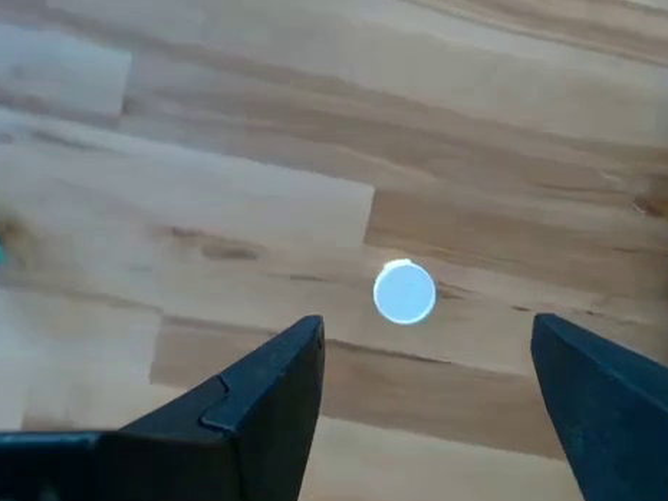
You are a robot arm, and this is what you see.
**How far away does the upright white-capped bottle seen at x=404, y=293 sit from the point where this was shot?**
around 0.20 m

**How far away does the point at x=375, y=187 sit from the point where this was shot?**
around 0.26 m

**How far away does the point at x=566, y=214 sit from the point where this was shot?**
around 0.26 m

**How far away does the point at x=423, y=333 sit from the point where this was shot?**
around 0.26 m

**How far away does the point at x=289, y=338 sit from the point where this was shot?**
around 0.09 m

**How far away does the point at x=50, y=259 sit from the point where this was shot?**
around 0.27 m

